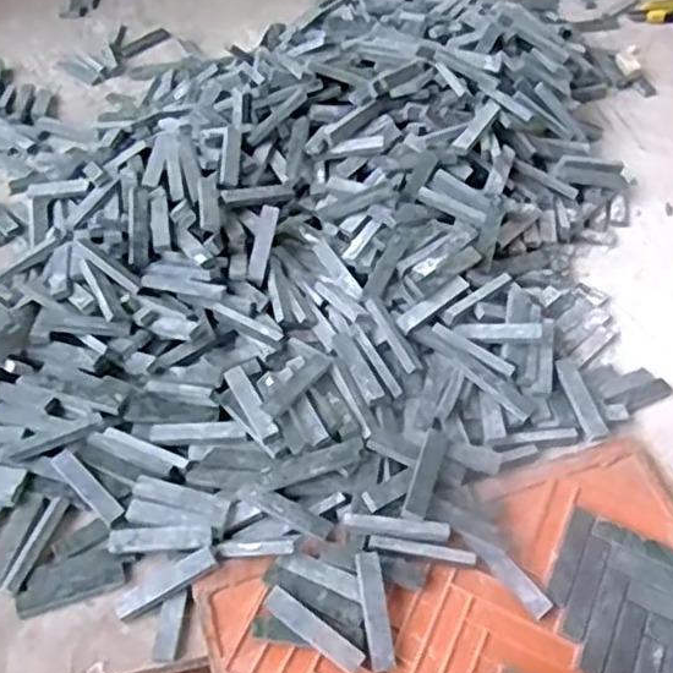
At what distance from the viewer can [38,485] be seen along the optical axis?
517mm

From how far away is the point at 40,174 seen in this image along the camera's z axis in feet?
2.35

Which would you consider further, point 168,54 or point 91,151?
point 168,54

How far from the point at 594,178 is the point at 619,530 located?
0.992 ft

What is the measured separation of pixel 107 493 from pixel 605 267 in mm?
404

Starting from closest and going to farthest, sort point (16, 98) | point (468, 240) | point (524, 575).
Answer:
1. point (524, 575)
2. point (468, 240)
3. point (16, 98)

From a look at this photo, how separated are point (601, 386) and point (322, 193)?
0.26 metres

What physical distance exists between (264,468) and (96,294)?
18.0 centimetres

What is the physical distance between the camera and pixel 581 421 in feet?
1.75

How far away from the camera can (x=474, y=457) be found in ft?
1.68

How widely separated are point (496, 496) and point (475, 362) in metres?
0.09

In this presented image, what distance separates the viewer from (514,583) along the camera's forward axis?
1.566ft

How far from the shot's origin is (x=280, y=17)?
0.89 metres

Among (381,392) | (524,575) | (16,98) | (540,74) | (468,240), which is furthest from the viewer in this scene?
(16,98)

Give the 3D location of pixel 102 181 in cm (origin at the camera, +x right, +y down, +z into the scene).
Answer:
(-18.9, -12.5, 65.8)

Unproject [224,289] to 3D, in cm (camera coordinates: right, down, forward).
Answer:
(-8.1, -3.4, 59.2)

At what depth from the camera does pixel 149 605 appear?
1.550 ft

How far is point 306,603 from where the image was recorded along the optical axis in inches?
18.45

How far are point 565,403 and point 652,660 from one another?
16.1 cm

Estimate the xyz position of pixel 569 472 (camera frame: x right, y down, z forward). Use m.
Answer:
(0.147, 0.086, 0.519)

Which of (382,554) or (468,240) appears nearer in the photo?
(382,554)

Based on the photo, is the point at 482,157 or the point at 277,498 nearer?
the point at 277,498

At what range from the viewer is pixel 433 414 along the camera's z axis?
53.2 centimetres
